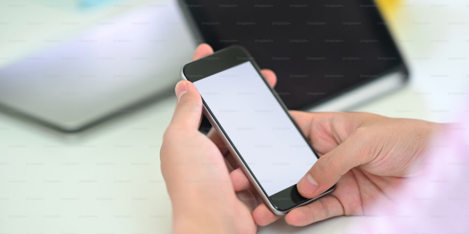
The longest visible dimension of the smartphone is 12.4 cm.
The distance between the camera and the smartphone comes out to 48.3 cm.
